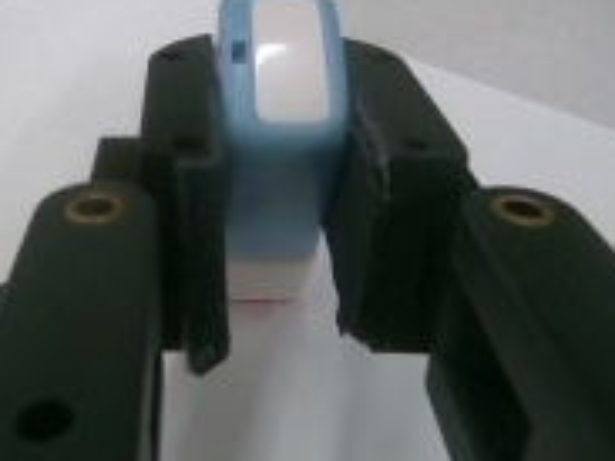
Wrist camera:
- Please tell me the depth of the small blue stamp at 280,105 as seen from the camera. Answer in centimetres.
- 9.1cm.
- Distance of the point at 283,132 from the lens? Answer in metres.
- 0.091m.
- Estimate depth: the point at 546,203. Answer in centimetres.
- 8.0cm.
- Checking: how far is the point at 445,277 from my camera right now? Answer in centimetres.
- 8.6cm.
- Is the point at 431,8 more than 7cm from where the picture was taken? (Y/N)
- Y.
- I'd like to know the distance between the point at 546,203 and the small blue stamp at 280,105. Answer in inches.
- 1.3in.
